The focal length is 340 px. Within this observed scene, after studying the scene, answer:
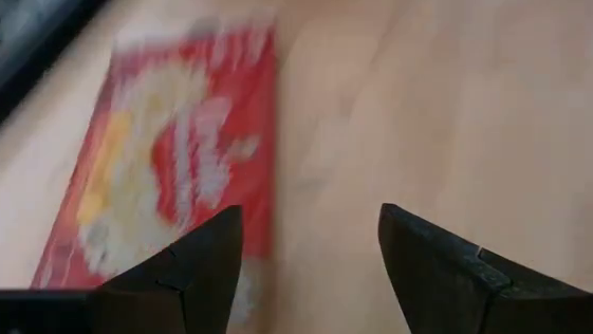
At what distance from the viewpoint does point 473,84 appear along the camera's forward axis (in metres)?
0.17

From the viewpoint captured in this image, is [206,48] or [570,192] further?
[206,48]

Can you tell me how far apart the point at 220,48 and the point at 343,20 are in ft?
0.24

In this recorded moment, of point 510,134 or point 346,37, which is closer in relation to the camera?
point 510,134

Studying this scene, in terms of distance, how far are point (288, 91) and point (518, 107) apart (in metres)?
0.11

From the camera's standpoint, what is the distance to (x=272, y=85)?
0.18 meters

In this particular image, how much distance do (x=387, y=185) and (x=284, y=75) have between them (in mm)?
84

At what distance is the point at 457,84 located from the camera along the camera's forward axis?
0.549 ft

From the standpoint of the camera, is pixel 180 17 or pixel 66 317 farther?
pixel 180 17

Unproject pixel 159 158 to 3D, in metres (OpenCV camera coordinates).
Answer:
(-0.060, -0.004, 0.147)

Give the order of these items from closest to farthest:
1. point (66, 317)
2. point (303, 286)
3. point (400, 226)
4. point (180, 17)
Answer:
point (66, 317)
point (400, 226)
point (303, 286)
point (180, 17)

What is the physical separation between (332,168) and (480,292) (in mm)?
99

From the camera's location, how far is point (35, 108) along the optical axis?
0.703ft

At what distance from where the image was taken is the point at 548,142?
0.15 meters

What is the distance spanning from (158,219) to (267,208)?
0.05 metres

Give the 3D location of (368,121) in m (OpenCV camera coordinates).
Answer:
(0.034, -0.022, 0.166)

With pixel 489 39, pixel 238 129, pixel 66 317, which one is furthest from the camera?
pixel 489 39

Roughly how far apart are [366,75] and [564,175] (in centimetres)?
9.6

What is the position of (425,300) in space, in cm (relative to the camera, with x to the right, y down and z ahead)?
(3.0, 3.1, 8.1)

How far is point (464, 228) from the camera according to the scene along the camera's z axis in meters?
0.14

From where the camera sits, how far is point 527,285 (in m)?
0.06

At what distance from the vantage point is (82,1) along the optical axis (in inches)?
9.50

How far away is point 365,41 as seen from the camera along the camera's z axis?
0.19 meters
